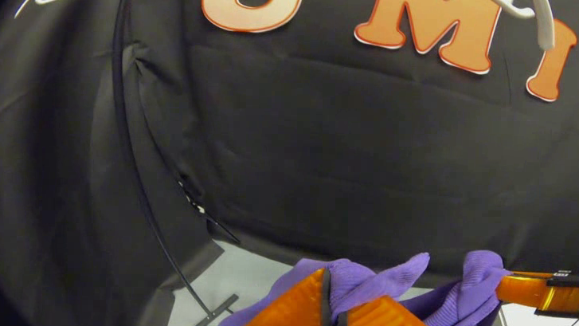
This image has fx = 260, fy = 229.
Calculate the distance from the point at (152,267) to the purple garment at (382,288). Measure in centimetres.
105 centimetres
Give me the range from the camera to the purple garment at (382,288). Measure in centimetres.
11 centimetres
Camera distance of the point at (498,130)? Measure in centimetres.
42 centimetres
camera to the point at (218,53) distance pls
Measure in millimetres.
596 millimetres
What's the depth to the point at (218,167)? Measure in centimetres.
85 centimetres
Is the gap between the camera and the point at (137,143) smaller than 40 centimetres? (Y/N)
N
